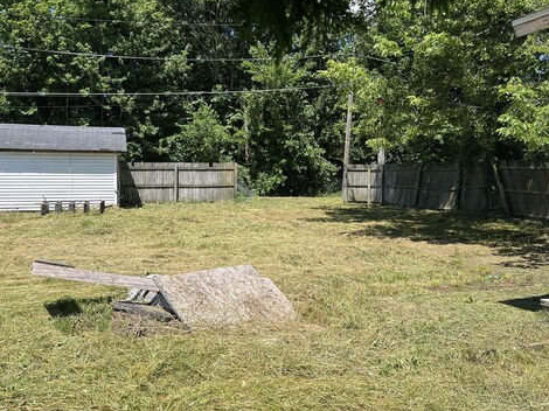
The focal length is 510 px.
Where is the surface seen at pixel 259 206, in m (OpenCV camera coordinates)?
(-0.60, 0.02, 21.01)

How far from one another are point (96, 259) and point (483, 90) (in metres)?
8.90

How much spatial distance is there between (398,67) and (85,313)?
11.0m

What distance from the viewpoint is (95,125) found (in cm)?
2689

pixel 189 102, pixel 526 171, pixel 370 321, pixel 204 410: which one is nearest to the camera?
pixel 204 410

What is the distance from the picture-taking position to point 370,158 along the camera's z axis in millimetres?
31095

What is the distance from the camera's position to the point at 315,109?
2885 centimetres

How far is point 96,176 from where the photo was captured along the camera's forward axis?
63.1ft

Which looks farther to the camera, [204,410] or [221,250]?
[221,250]

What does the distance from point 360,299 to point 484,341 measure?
1.83m

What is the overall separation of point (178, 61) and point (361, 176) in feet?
37.6

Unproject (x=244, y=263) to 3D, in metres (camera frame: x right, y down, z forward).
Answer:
(-0.52, 0.99, 8.94)

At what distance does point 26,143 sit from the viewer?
18166mm

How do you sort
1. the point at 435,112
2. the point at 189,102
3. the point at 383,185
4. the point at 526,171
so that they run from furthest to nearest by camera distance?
the point at 189,102
the point at 383,185
the point at 526,171
the point at 435,112

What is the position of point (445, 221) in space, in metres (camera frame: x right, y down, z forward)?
(5.32, 0.48, 16.08)

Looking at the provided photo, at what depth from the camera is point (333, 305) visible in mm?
6044

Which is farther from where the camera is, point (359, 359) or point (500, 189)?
point (500, 189)

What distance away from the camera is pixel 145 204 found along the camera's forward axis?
2127 centimetres

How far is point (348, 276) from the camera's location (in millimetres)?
7873

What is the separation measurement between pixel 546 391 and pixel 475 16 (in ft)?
30.0

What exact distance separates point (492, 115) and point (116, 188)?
43.9 feet

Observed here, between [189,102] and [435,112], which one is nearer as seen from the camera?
[435,112]

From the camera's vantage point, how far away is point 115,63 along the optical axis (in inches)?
1044
